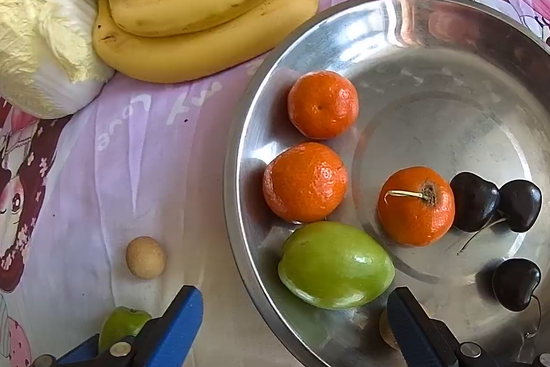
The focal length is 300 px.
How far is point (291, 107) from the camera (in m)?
0.149
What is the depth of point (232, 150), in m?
0.140
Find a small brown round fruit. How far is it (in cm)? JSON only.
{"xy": [146, 260], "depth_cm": 15.5}
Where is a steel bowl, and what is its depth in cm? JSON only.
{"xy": [456, 88], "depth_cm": 15.7}
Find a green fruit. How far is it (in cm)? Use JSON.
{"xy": [333, 266], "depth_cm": 12.0}
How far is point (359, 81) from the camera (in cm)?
16.7
